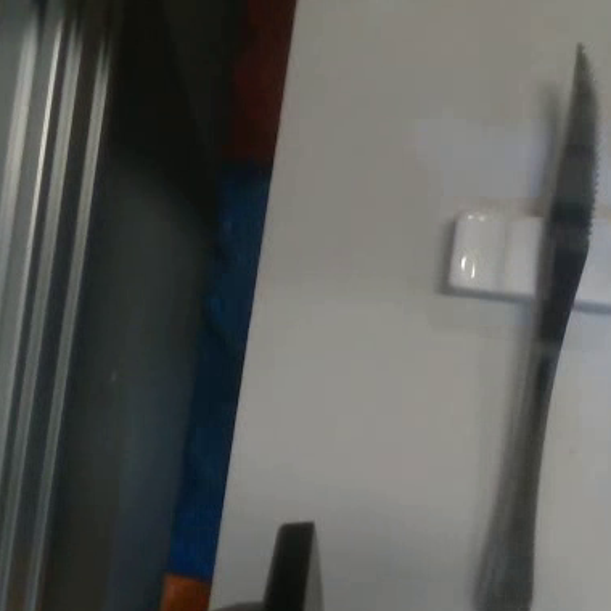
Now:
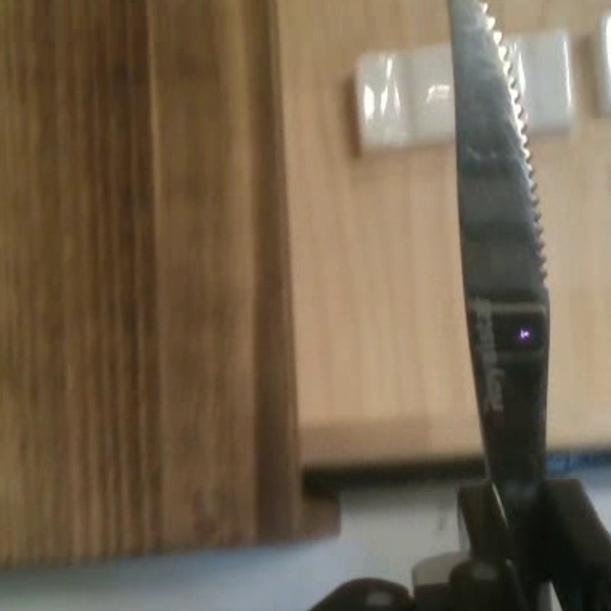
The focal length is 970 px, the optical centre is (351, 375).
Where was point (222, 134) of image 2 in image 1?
out of view
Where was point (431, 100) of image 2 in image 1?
out of view
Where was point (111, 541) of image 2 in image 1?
out of view
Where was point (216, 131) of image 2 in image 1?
out of view
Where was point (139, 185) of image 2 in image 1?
out of view
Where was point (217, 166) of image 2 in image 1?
out of view
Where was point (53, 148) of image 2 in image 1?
out of view
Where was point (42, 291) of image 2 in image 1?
out of view
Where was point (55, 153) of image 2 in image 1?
out of view
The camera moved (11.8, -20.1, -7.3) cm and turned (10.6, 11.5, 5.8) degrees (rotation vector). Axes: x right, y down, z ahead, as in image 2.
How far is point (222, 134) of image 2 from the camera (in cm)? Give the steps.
In image 1: out of view, so can't triangulate
Estimated depth ~ 37.1 cm
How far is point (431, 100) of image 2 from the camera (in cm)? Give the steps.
In image 1: out of view, so can't triangulate
Estimated depth ~ 46.1 cm
